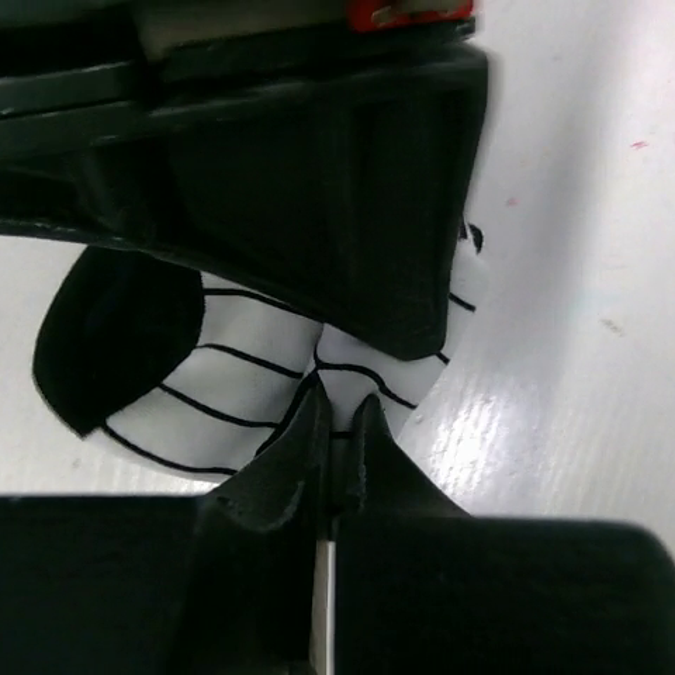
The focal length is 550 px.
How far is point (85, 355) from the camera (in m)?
0.146
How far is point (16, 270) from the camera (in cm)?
16.0
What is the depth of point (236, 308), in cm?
16.0
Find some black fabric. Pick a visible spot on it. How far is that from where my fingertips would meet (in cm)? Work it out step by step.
Where the fingertips would meet: at (350, 406), depth ≈ 14.9 cm
Black fabric: at (123, 322), depth ≈ 14.9 cm
Forward = object depth - fingertip depth = 14.9 - 14.9 = 0.0 cm
Right of the fingertips ≈ -6.2 cm
Down from the fingertips ≈ -2.3 cm
Straight-line distance = sqrt(forward^2 + right^2 + down^2) = sqrt(0.0^2 + (-6.2)^2 + (-2.3)^2) = 6.6 cm
